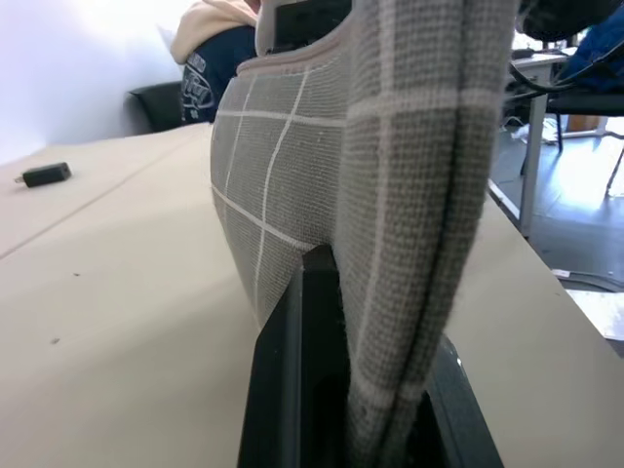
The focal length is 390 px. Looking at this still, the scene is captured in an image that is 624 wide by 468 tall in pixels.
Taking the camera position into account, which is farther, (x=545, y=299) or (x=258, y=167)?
(x=545, y=299)

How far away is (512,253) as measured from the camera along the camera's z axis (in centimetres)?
22.7

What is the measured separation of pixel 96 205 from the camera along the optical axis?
39.8 cm

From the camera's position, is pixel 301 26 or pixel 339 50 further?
pixel 301 26

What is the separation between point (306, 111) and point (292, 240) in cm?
3.2

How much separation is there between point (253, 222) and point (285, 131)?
0.029 m

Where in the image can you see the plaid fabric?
(292, 175)

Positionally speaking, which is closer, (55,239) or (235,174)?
(235,174)

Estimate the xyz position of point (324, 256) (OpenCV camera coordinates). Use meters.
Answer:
(0.003, 0.004, 0.078)

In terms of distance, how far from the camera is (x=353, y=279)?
0.060 meters

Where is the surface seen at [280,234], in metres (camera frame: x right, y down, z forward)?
(-0.008, 0.000, 0.103)

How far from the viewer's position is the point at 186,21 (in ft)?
3.021

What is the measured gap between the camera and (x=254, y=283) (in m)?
0.116

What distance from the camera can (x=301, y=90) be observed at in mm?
99

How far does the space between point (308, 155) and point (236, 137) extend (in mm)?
49

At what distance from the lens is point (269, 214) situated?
10.7cm

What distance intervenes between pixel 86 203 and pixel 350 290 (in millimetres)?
430

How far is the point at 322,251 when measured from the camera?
83 mm
